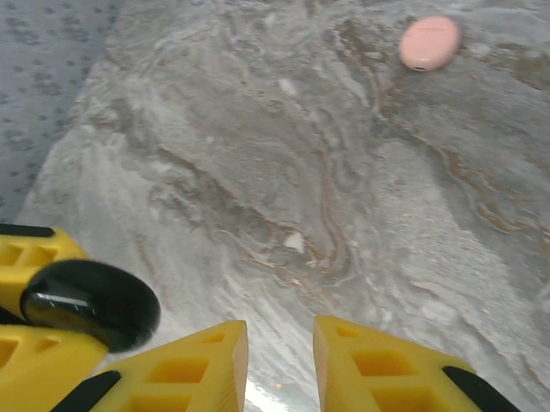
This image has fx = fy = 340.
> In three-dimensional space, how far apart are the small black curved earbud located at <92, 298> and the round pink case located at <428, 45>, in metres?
Approximately 0.317 m
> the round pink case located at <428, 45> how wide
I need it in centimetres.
Approximately 4.9 cm
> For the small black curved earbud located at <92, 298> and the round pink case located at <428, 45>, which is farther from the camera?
The round pink case
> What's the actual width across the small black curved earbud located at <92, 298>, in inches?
Approximately 1.0 in
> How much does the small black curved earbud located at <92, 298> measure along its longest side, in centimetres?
Approximately 4.8 cm
